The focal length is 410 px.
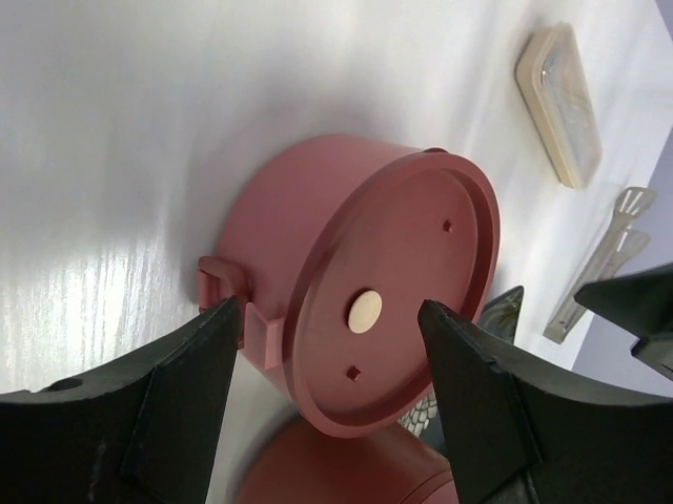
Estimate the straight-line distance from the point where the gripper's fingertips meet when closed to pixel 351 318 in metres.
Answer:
0.033

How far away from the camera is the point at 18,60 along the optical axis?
0.127m

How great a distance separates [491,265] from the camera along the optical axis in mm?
239

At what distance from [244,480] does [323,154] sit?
0.213m

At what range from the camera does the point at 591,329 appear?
0.829 meters

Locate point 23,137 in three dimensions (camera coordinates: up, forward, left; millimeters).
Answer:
(39, 134, 104)

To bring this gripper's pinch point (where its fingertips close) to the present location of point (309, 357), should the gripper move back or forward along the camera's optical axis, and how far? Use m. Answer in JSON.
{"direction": "forward", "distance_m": 0.022}

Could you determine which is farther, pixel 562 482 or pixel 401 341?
pixel 401 341

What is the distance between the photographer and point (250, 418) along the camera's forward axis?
0.819ft

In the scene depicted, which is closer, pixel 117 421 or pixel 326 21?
pixel 117 421

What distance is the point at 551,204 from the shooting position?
1.479 feet

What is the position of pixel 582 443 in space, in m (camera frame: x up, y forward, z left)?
(-0.025, 0.054, -0.033)

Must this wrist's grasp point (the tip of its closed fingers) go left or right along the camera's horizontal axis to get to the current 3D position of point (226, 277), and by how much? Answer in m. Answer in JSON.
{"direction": "left", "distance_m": 0.044}

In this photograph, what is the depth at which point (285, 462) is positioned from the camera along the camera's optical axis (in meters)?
0.243

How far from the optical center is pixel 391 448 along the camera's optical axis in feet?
0.799

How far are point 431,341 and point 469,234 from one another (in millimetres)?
105

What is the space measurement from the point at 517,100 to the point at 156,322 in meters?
0.314

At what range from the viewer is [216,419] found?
0.118 metres

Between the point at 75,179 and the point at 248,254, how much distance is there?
6.9cm

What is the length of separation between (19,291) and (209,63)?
0.113 metres

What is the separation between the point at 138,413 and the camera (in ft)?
0.235

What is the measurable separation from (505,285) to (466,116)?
0.216 metres

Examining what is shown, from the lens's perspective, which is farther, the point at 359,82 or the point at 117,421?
the point at 359,82

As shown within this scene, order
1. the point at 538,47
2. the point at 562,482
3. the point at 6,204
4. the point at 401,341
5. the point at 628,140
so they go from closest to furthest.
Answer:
1. the point at 562,482
2. the point at 6,204
3. the point at 401,341
4. the point at 538,47
5. the point at 628,140

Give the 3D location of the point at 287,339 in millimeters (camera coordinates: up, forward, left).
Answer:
(-31, 153, 19)

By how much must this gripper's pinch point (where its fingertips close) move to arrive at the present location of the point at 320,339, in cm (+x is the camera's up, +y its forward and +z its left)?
(-1.6, 2.3, 0.6)

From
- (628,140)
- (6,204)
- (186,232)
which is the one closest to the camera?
(6,204)
